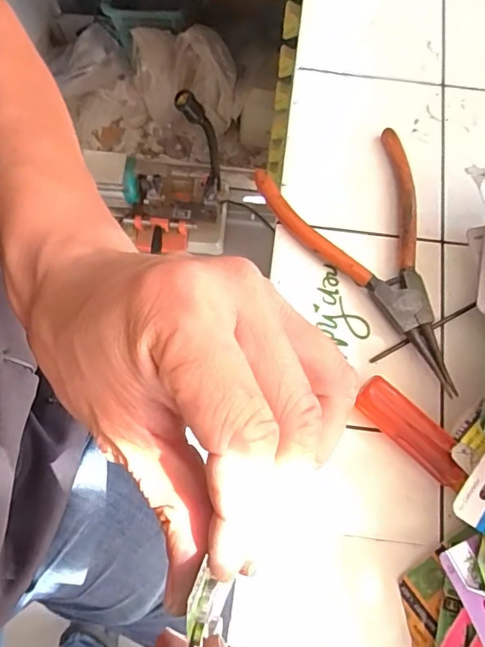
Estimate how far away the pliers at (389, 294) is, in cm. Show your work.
Edges: (257, 170), (456, 395)
Physical size parallel to the image plane ≈ 17.7 cm
Size in the image = √((456 − 257)² + (395 − 170)²) = 300 px
Focal length ≈ 480 px
Distance = focal length × physical size ÷ size in the image = 480 × 17.7 ÷ 300 = 28.3 cm
